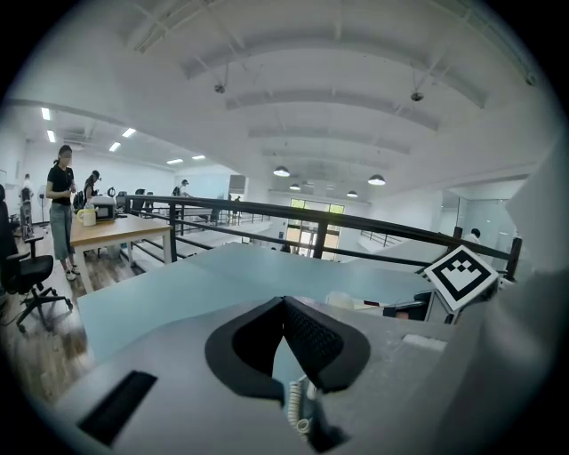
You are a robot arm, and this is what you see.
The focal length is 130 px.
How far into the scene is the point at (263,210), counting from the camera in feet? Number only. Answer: 2.9
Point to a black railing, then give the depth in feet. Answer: (356,221), 2.5 feet
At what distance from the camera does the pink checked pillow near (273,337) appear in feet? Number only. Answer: no pink checked pillow in view
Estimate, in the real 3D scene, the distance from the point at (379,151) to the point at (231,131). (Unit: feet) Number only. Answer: 15.7
